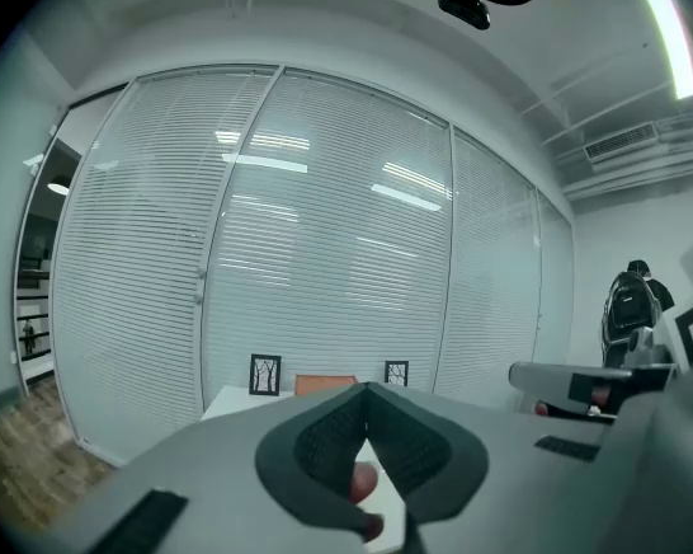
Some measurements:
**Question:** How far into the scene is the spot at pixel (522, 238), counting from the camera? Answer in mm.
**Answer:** 1098 mm

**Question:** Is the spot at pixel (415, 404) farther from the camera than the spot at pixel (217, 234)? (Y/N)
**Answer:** N

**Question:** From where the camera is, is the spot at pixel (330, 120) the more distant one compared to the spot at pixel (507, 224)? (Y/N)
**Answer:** N

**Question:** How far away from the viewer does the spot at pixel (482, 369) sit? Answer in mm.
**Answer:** 921 mm

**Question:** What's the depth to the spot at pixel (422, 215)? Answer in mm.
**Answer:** 884 mm

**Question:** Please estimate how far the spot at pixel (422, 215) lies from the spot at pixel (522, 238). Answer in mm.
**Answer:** 968 mm

